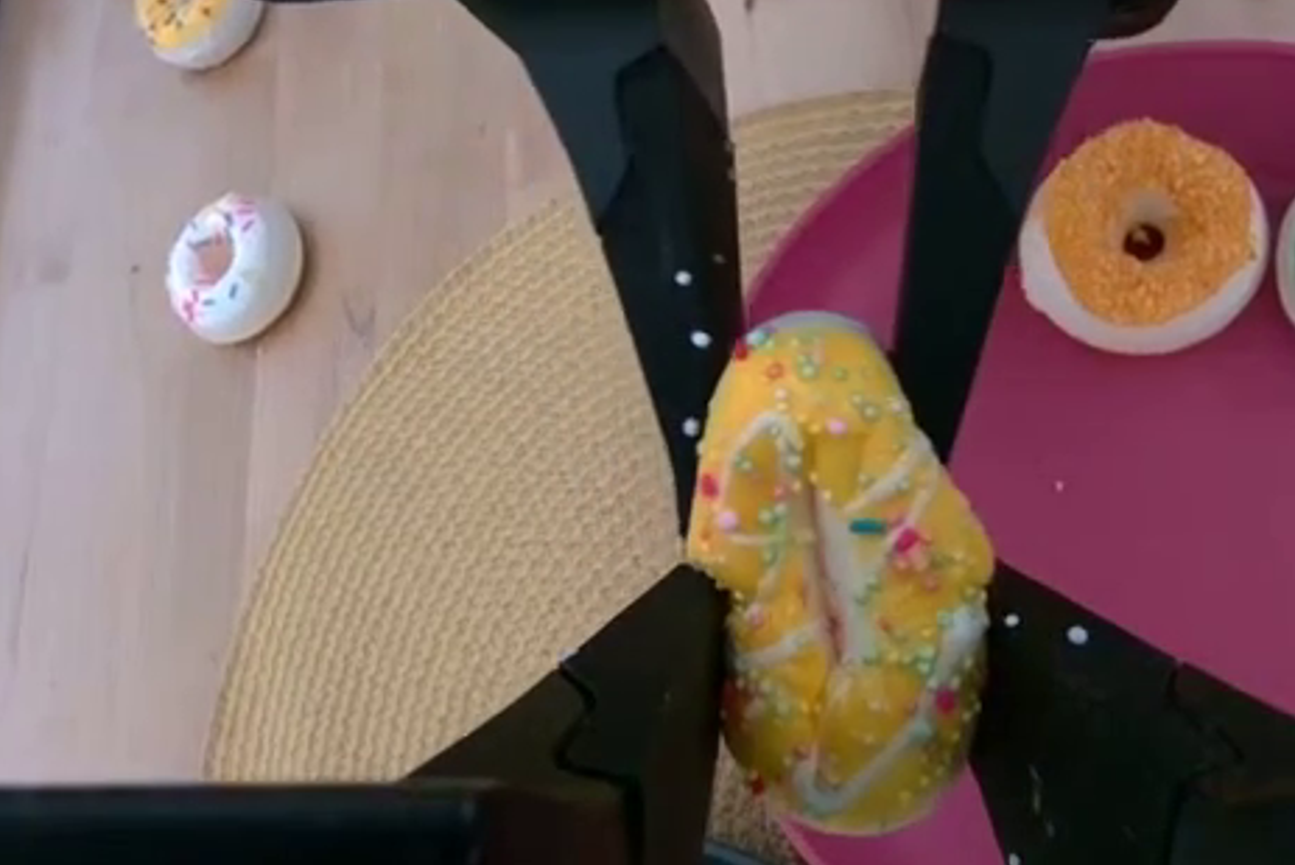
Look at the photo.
How wide is the yellow donut @ (x=837, y=538) from the gripper's point of view? I need it in cm. 2.6 centimeters.
